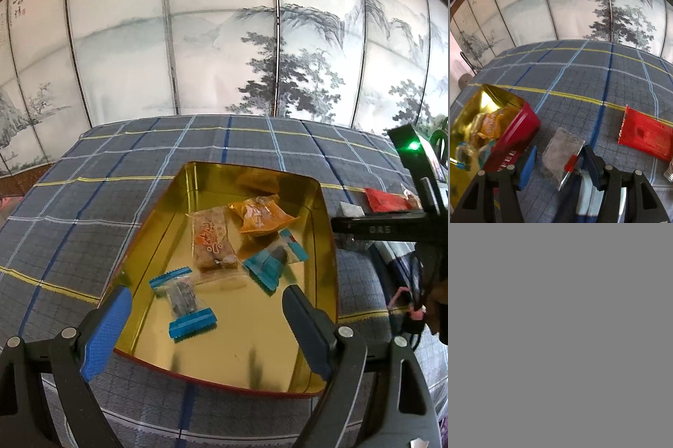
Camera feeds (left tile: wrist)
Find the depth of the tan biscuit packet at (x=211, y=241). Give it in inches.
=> I'd say 8.6 inches.
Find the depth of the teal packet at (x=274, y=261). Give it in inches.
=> I'd say 8.1 inches.
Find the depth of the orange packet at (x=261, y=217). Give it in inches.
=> I'd say 9.3 inches.
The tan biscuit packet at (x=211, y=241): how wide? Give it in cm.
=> 3.7 centimetres, roughly.
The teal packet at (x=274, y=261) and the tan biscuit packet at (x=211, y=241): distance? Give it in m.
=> approx 0.065 metres
